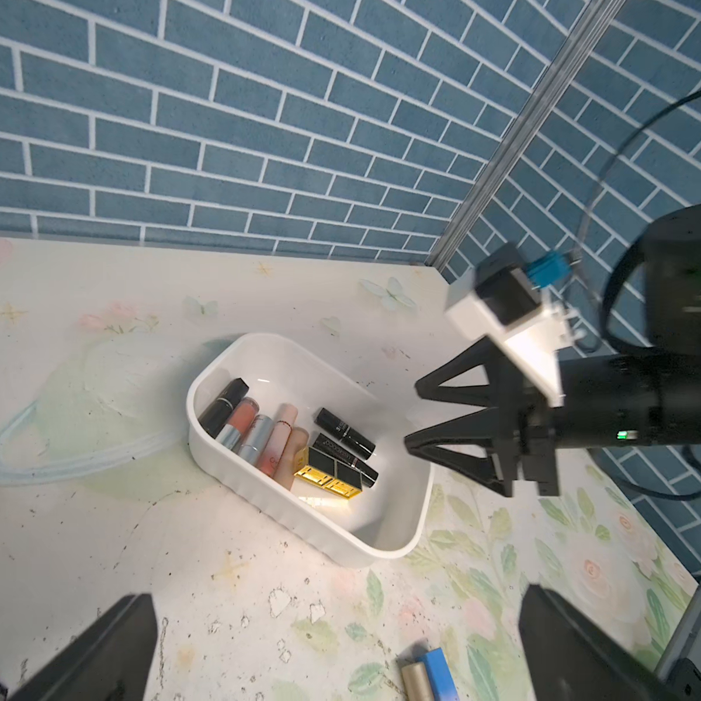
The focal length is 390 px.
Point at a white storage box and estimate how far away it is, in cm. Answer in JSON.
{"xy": [358, 519], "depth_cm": 41.5}
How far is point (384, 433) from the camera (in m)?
0.46
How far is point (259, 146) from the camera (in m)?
0.54
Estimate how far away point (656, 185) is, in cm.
59.9
